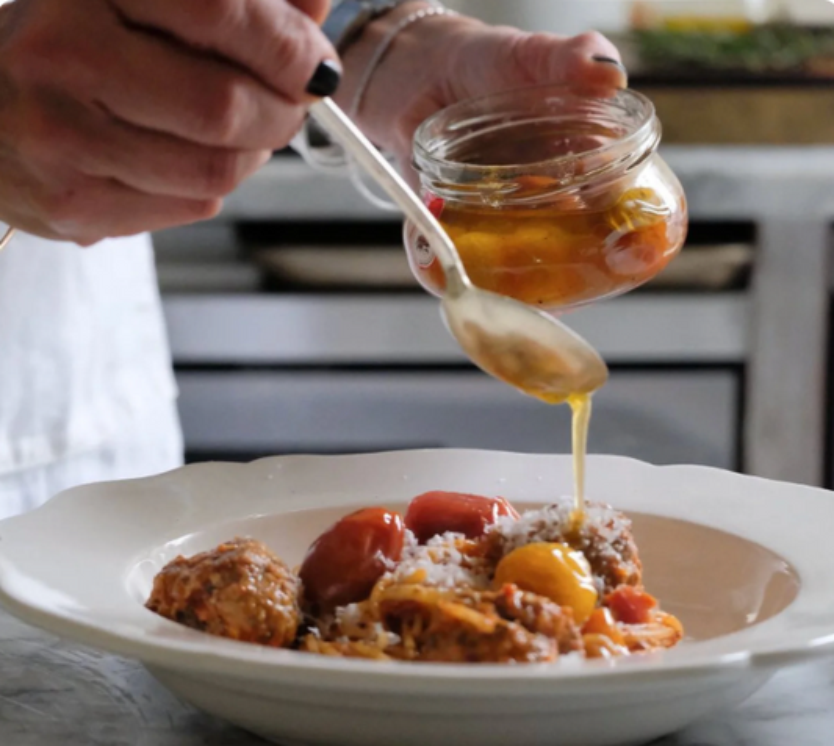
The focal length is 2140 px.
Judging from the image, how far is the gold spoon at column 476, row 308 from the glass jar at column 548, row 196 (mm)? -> Approximately 52 millimetres.
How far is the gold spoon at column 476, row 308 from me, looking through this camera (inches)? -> Close to 25 inches.
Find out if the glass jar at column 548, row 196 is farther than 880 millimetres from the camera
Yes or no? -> No.
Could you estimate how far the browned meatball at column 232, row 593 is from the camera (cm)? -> The camera is 58 centimetres from the browned meatball at column 232, row 593.
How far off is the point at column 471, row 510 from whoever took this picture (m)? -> 0.66 metres from the camera.
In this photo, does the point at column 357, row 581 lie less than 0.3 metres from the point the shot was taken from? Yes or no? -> No.
